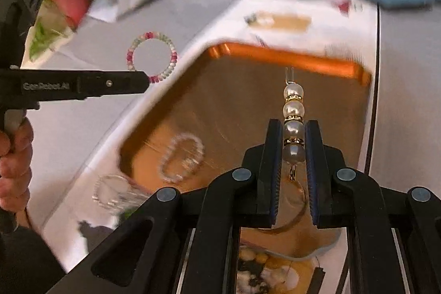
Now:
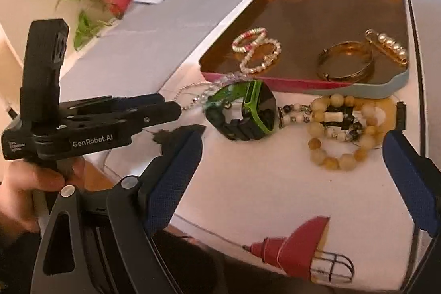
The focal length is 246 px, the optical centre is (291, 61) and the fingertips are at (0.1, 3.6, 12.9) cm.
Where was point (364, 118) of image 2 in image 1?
[274, 281]
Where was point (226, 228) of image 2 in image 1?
out of view
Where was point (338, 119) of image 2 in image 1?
[243, 280]
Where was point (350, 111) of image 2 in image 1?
[260, 269]
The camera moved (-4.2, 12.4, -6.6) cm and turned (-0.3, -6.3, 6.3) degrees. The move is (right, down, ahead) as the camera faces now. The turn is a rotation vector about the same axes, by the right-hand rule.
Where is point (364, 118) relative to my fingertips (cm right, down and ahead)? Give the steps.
In image 1: (274, 281)
Lens distortion: too large to triangulate
Depth ≈ 20.3 cm
Right of the camera ≈ 6.4 cm
Down from the camera ≈ 4.9 cm
From the fingertips = (right, down, depth) - fingertips = (6.4, 4.9, 20.3) - (0.1, 3.6, 12.9) = (6.3, 1.3, 7.4) cm
Between the fingers? no
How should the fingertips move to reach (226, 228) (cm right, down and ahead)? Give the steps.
In image 1: out of view, so can't triangulate
Depth ≈ 14.8 cm
Right of the camera ≈ -4.9 cm
Down from the camera ≈ 12.5 cm
From the fingertips = (right, down, depth) - fingertips = (-4.9, 12.5, 14.8) - (0.1, 3.6, 12.9) = (-5.0, 8.9, 1.9) cm
Between the fingers? no
